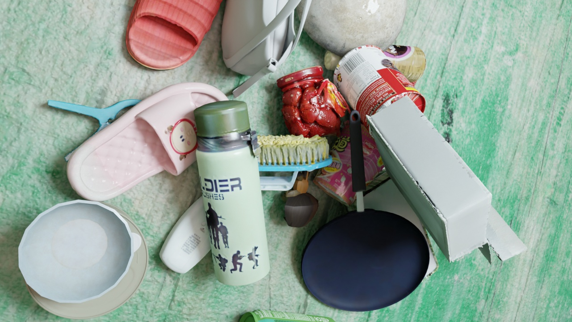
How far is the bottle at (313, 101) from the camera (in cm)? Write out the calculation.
Opposite edges: (281, 109), (349, 109)
Physical span across the line of sight ~ 9.9 cm
Span in pixels = 349 - 281 = 68 px
Focal length ~ 410 px
Distance = focal length * physical span / span in pixels = 410 * 9.9 / 68 = 59.7 cm
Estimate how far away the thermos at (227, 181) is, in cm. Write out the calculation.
Opposite edges: (221, 101), (240, 285)
Physical span across the line of sight ~ 23.7 cm
Span in pixels = sqrt((240 - 221)**2 + (285 - 101)**2) = 185 px
Distance = focal length * physical span / span in pixels = 410 * 23.7 / 185 = 52.5 cm
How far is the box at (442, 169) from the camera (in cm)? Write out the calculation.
Opposite edges: (393, 102), (502, 259)
Physical span across the line of sight ~ 27.6 cm
Span in pixels = sqrt((502 - 393)**2 + (259 - 102)**2) = 191 px
Distance = focal length * physical span / span in pixels = 410 * 27.6 / 191 = 59.2 cm
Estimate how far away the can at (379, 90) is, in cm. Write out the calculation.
Opposite edges: (366, 45), (423, 112)
Physical span across the line of sight ~ 12.6 cm
Span in pixels = sqrt((423 - 366)**2 + (112 - 45)**2) = 88 px
Distance = focal length * physical span / span in pixels = 410 * 12.6 / 88 = 58.7 cm
